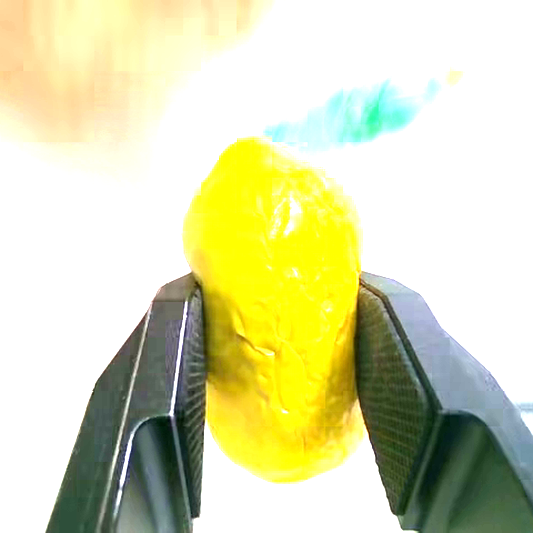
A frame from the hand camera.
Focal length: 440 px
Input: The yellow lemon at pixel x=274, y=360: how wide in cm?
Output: Approximately 2.8 centimetres
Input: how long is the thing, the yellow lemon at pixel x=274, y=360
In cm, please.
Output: Approximately 6.9 centimetres
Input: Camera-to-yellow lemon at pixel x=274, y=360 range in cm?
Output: Approximately 7.7 centimetres
